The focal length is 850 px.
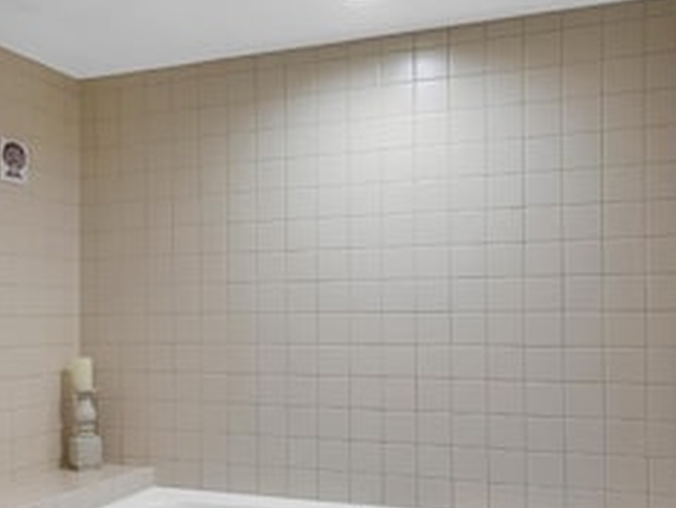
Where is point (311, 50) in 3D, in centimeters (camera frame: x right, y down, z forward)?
(-13, -81, 351)

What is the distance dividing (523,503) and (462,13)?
1768 millimetres

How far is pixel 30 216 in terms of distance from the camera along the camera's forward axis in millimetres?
3362

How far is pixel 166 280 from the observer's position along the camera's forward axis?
142 inches

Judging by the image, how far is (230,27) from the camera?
127 inches

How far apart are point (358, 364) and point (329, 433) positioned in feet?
0.99

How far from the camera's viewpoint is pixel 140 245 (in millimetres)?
3650

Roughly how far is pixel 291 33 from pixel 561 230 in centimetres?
124

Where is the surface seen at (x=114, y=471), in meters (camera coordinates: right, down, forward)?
(-0.93, 0.90, 3.36)

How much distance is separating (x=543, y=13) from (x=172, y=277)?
1737mm

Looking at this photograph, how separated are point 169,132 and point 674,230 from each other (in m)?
1.97

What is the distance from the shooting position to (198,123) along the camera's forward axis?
3628 millimetres

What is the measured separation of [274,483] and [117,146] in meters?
1.62

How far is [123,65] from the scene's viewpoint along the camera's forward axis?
142 inches

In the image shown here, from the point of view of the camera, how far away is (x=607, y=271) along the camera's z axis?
3.17 m

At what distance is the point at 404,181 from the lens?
3.37 metres

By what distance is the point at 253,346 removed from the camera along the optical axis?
11.4ft

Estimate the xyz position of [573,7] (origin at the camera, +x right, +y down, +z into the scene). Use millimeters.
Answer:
(782, -850, 3246)
